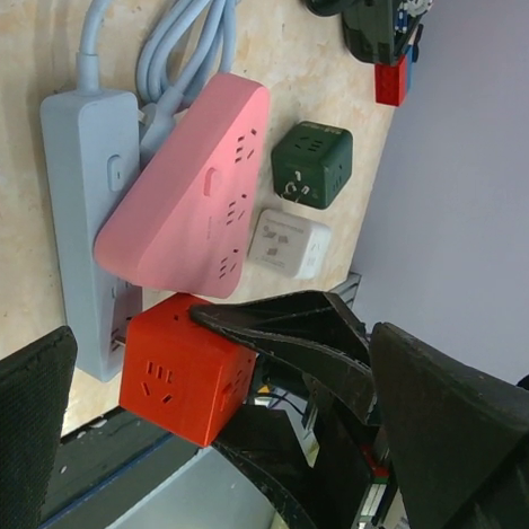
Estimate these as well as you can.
The along-axis distance from the fingertips to the pink power strip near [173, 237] works out to 9.8 centimetres.
Horizontally, the pink power strip is offset from the gripper to the left.
The lateral shift required before the jaws line up with the white plug adapter near [292, 237] is 6.1 centimetres right.
